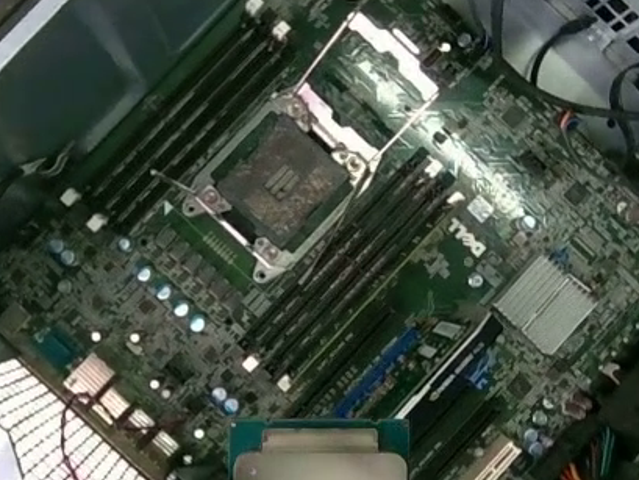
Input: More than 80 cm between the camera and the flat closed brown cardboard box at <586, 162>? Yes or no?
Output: I'd need a view that shows the flat closed brown cardboard box, and this one doesn't.
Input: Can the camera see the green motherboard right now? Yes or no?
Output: Yes
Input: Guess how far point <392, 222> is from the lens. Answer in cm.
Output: Around 36.0 cm
